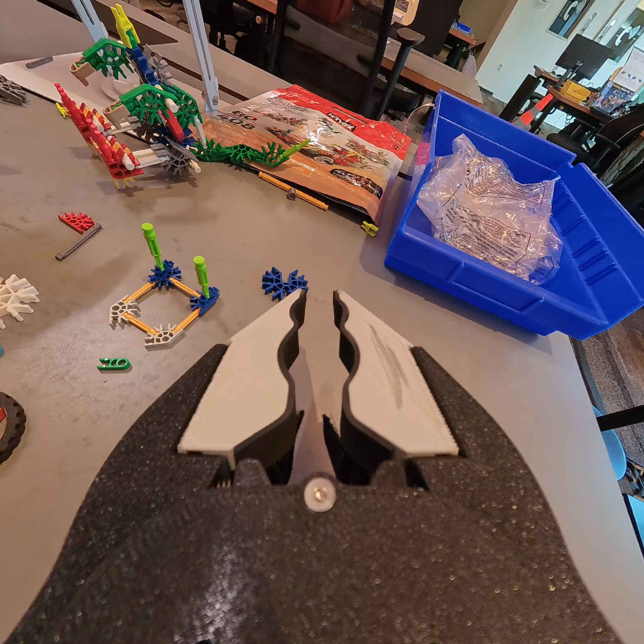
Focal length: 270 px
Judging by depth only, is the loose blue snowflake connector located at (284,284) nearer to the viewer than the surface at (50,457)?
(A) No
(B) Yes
(A) No
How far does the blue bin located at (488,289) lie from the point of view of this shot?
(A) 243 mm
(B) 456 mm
(A) 243 mm
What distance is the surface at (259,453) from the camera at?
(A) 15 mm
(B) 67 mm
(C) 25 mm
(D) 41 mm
(B) 67 mm
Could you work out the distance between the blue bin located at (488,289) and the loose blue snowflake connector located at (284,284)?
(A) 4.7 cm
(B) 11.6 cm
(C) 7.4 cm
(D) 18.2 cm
(D) 18.2 cm
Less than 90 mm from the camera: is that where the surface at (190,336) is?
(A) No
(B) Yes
(A) No
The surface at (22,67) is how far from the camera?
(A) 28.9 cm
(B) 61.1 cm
(A) 28.9 cm
